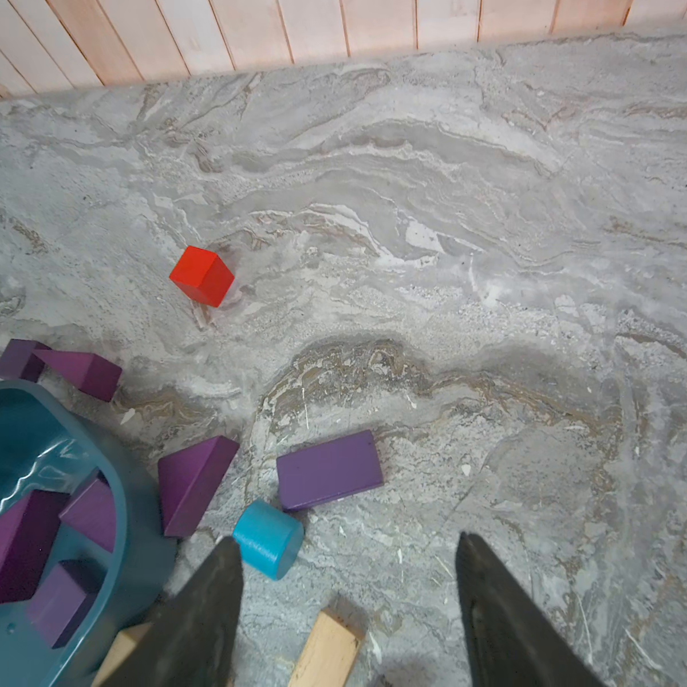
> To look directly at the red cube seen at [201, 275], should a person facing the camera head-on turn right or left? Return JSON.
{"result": "right"}
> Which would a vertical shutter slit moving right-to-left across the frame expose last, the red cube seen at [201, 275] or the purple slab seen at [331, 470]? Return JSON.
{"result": "the red cube"}
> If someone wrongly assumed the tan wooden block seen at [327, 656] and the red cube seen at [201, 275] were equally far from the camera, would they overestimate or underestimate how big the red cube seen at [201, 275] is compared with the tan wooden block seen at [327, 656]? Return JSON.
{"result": "underestimate"}
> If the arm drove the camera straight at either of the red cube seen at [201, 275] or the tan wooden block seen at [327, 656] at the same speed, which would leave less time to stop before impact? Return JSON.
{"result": "the tan wooden block"}
